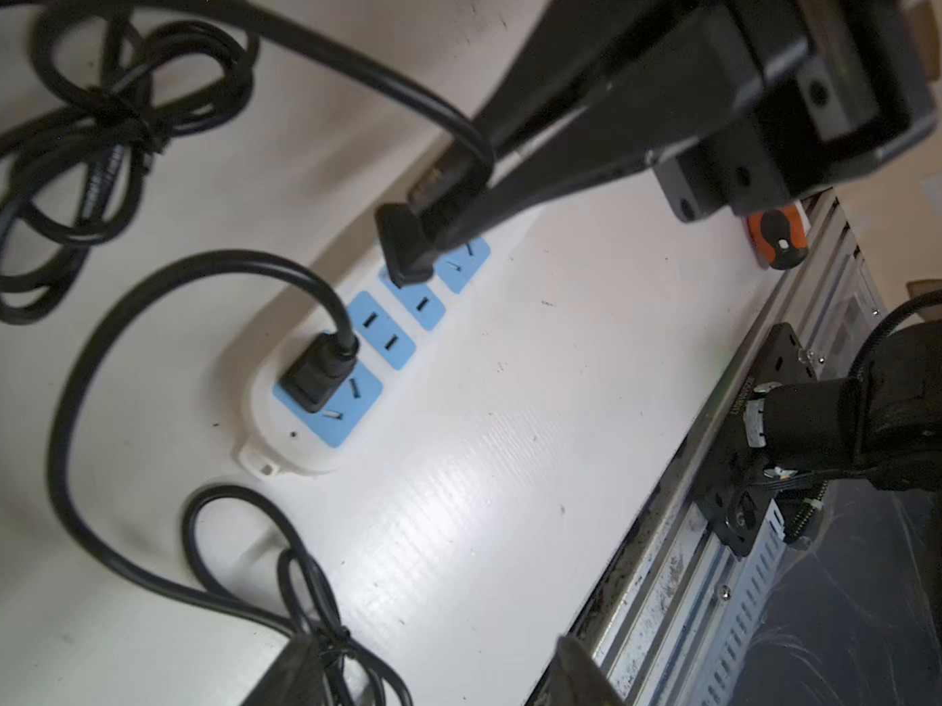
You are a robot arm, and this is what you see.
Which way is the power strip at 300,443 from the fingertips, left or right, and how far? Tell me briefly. About 51 mm to the left.
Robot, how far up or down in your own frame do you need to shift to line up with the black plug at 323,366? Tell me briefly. About 24 mm up.
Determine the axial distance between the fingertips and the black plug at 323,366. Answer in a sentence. I'd say 93 mm.
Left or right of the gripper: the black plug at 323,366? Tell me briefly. Looks like left.
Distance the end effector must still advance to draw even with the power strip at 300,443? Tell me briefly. The power strip at 300,443: 85 mm.
